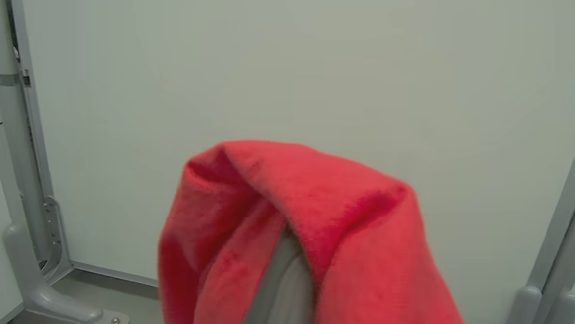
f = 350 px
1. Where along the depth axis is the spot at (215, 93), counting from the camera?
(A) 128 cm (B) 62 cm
B
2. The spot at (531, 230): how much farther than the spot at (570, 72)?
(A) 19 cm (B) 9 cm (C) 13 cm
B
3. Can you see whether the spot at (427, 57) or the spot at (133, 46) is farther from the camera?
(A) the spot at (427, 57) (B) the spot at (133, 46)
B
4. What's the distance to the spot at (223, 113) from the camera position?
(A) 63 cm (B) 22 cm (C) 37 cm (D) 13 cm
A
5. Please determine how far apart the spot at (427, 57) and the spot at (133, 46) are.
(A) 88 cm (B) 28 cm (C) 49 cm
C
